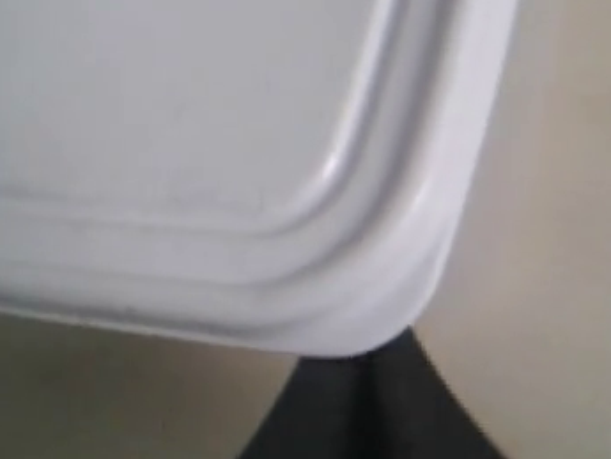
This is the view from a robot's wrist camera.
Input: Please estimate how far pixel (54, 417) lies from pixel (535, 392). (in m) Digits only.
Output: 0.10
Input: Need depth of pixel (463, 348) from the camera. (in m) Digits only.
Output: 0.17
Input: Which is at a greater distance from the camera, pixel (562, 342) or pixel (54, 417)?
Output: pixel (54, 417)
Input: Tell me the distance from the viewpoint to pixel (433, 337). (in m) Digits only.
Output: 0.17
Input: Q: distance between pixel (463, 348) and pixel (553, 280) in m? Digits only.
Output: 0.02
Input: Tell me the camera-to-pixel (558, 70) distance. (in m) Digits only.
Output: 0.17
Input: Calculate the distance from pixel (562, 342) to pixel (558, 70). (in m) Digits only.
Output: 0.06
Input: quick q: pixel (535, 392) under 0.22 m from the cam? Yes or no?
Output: Yes
